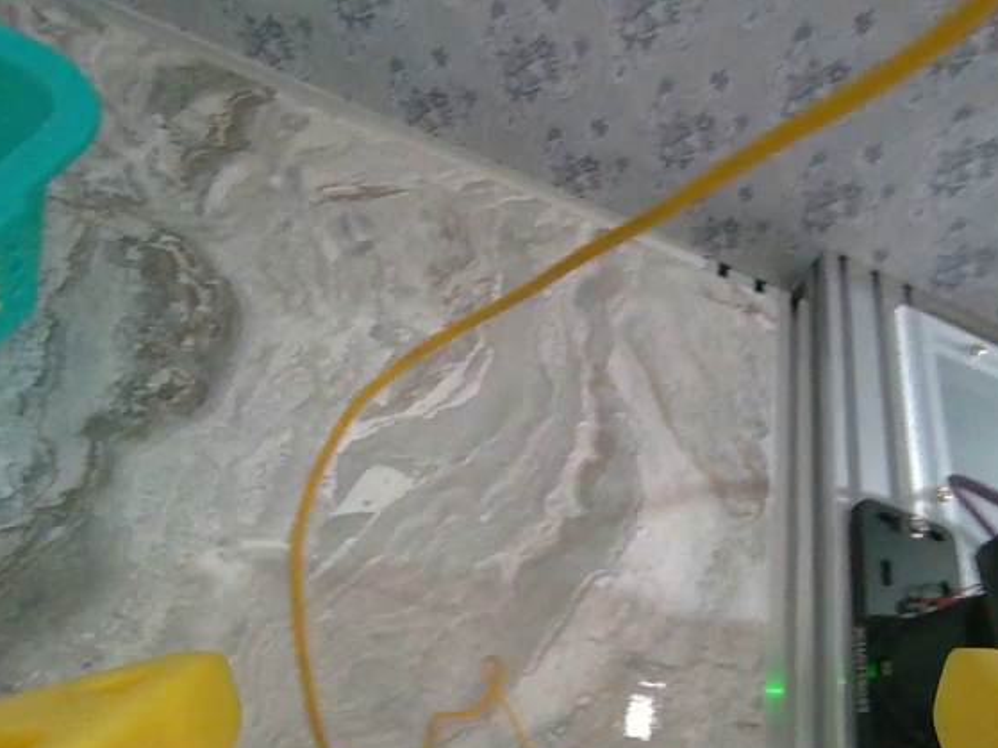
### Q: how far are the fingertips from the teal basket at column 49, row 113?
Something like 27.0 cm.

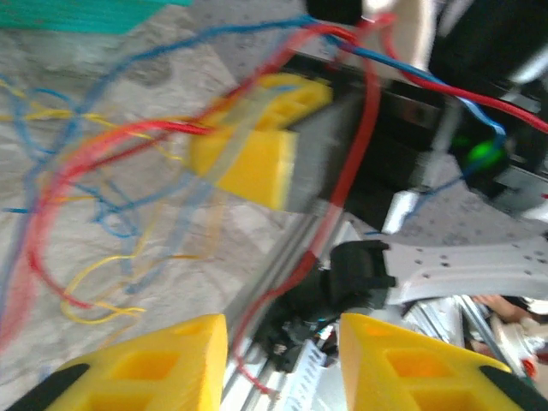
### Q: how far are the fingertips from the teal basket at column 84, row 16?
Something like 43.1 cm.

